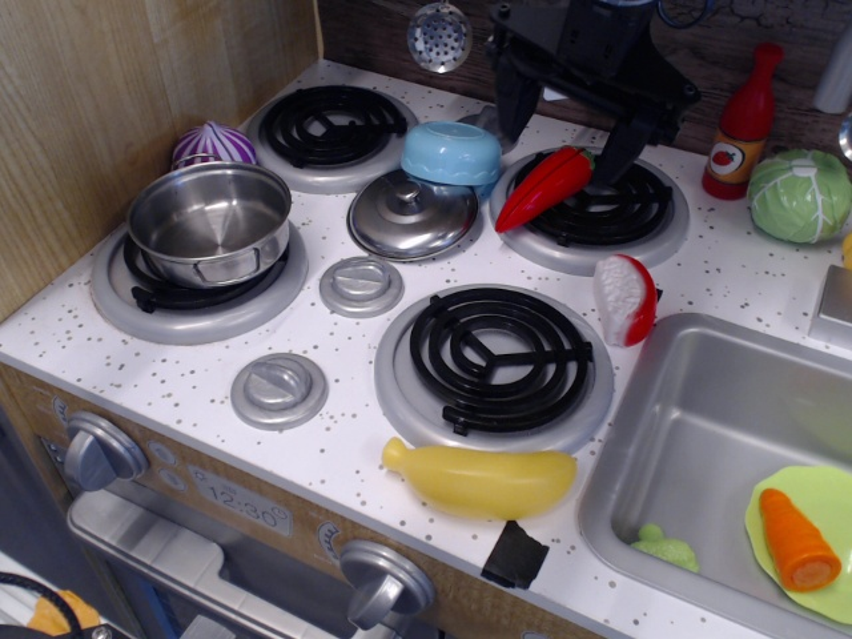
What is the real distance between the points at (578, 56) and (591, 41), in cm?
1.1
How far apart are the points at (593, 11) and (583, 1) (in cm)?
0.5
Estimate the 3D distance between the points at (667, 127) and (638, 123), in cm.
1.5
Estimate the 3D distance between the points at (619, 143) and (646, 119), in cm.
1.8
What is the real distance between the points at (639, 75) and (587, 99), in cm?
3.0
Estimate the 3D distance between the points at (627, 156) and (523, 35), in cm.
7.5
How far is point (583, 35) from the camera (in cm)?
34.7
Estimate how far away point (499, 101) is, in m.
0.403
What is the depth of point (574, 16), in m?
0.342
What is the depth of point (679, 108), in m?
0.362
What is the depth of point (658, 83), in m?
0.359
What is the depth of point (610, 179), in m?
0.407
